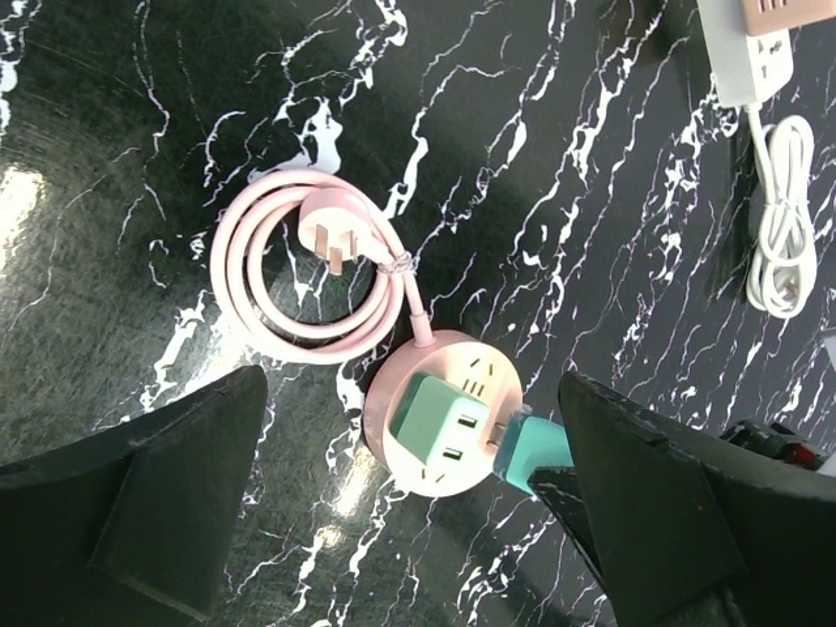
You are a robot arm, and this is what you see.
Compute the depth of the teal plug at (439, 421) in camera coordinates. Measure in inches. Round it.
11 inches
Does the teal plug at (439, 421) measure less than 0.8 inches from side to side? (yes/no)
no
